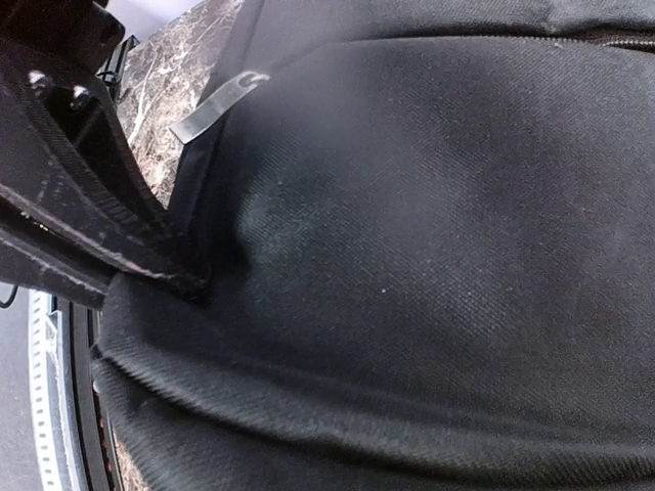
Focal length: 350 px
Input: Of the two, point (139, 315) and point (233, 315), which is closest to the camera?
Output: point (139, 315)
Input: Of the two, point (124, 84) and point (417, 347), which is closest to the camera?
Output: point (417, 347)
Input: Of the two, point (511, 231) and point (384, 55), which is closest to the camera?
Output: point (511, 231)
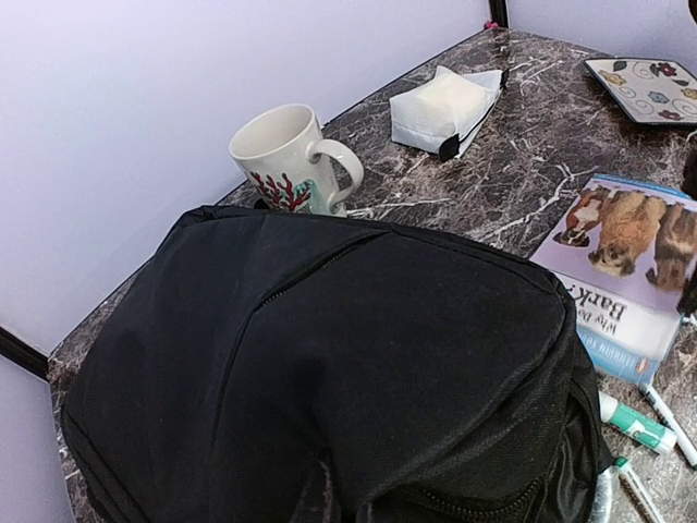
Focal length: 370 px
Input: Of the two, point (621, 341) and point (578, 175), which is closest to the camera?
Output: point (621, 341)
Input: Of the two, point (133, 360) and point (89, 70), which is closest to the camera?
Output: point (133, 360)
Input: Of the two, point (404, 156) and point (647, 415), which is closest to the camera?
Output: point (647, 415)
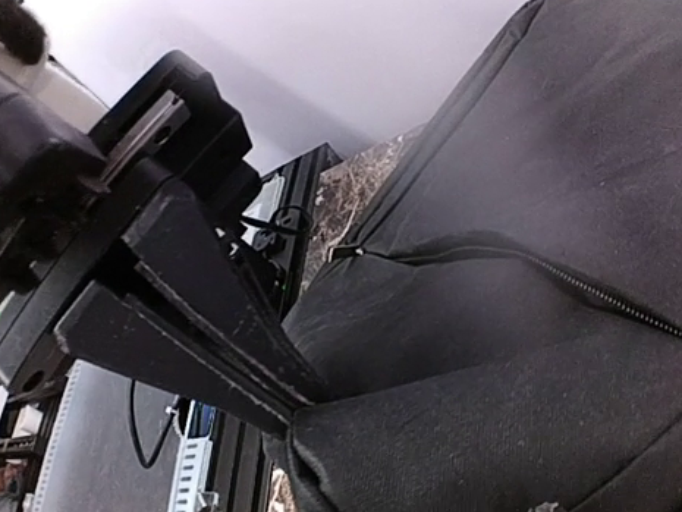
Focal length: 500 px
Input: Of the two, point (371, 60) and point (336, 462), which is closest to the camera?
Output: point (336, 462)
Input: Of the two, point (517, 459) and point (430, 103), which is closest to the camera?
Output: point (517, 459)
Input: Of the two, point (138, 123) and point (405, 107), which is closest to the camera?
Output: point (138, 123)
